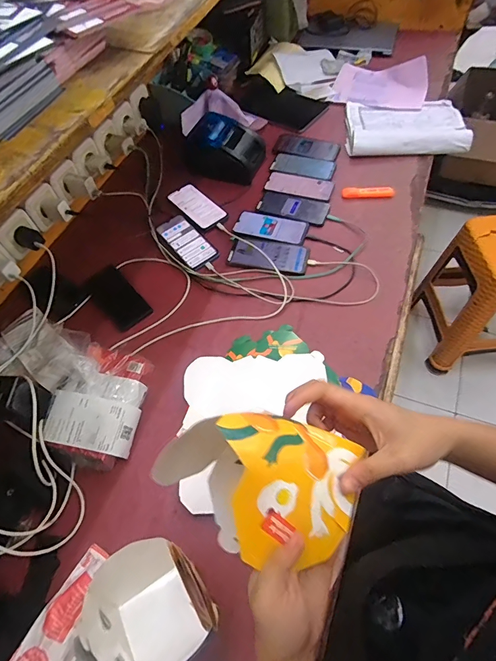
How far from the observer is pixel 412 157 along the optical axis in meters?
1.01

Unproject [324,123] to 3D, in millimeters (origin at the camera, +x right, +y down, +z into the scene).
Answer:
(217, -587, 1068)

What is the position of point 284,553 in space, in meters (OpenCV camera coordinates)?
(0.025, 0.151, 0.256)

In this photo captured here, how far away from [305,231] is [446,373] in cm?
102.0

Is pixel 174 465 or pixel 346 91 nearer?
pixel 174 465

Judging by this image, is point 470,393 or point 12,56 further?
point 470,393

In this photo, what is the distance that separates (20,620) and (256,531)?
46.0 centimetres

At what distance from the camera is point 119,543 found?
593mm

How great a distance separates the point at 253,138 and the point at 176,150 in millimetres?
224

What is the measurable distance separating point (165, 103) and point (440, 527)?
1163mm

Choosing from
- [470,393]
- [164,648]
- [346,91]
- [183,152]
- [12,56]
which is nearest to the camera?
[12,56]

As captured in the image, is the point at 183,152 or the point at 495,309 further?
the point at 495,309

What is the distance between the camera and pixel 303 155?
1.03 m

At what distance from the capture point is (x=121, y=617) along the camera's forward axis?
0.46 meters

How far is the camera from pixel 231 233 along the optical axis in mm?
872

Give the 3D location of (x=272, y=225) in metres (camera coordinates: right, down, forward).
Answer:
(0.057, -0.244, 0.878)

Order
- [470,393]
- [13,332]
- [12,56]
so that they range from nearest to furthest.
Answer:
[12,56] < [13,332] < [470,393]

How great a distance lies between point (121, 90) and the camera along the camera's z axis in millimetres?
442

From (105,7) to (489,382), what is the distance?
1.67m

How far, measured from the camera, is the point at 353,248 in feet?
2.72

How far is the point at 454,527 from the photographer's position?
0.46m

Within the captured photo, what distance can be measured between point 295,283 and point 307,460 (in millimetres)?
536

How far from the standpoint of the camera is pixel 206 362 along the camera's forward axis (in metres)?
0.68
